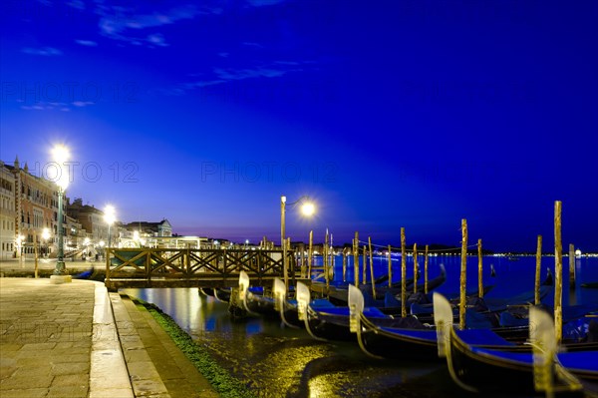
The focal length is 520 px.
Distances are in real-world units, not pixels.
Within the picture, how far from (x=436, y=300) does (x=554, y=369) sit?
2485 mm

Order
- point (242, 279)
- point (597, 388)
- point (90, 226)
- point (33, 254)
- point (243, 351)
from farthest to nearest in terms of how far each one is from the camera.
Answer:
1. point (90, 226)
2. point (33, 254)
3. point (242, 279)
4. point (243, 351)
5. point (597, 388)

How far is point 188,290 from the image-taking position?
28.2 m

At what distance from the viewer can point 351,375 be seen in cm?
920

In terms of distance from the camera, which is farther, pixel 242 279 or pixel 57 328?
pixel 242 279

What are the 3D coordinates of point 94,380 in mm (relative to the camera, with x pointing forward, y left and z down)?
(4375, 1711, 1516)

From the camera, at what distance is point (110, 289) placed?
1380 centimetres

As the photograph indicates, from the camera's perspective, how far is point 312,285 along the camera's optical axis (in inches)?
714

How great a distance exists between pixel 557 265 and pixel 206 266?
10118 mm

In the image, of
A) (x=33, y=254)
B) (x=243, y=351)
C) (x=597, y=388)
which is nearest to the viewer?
(x=597, y=388)

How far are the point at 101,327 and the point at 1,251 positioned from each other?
1413 inches

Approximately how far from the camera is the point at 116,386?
422 cm

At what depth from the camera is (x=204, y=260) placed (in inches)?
630

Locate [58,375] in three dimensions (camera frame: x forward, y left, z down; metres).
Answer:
(4.51, 2.07, 1.52)

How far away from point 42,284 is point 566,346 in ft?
40.2

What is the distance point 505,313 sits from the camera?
415 inches

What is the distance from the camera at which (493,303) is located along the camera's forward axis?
14484mm

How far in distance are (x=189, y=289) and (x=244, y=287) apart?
1416cm

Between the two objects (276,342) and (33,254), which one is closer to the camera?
(276,342)

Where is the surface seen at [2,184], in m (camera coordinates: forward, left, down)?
(37.75, 21.38, -1.08)

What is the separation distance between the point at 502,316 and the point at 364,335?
293 cm

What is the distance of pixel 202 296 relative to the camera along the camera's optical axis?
2359 centimetres

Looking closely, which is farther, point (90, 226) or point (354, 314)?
point (90, 226)
